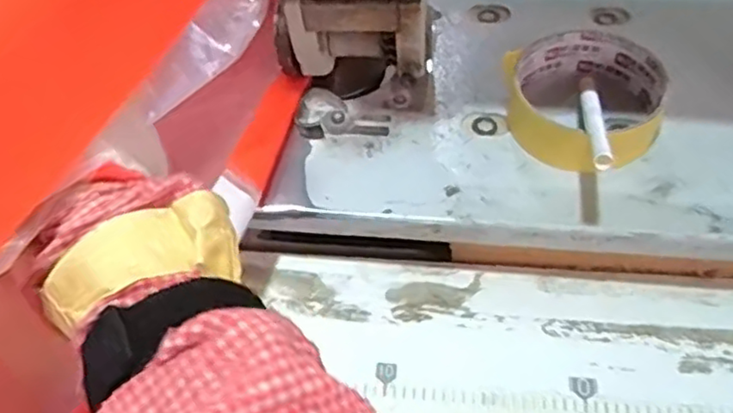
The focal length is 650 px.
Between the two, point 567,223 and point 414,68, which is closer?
point 567,223

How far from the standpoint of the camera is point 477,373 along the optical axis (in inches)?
13.37

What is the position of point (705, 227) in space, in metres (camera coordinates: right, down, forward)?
(0.167, 0.010, 0.321)

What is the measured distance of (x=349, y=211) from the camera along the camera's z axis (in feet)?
1.13

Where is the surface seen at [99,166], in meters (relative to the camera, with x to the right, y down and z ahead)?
(-0.099, -0.015, 0.242)

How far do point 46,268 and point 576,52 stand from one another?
30.2 centimetres

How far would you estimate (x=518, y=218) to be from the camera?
13.10 inches

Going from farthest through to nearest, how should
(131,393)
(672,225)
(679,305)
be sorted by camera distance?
(679,305), (672,225), (131,393)

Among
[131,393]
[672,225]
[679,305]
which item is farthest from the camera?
[679,305]

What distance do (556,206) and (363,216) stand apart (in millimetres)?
99

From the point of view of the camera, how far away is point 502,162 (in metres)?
0.35

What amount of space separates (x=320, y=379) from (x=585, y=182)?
0.21 metres

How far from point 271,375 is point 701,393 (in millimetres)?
247

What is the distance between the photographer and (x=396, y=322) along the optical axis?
0.36m

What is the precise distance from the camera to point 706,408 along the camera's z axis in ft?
1.06

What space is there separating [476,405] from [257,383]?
179 millimetres

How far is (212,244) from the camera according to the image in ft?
0.75

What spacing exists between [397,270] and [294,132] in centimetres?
9.9

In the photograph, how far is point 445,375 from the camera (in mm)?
340

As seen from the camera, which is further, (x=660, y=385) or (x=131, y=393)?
(x=660, y=385)

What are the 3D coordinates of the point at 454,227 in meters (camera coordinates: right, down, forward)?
(0.046, 0.011, 0.339)

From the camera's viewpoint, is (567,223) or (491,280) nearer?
(567,223)

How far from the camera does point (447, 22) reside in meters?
0.43
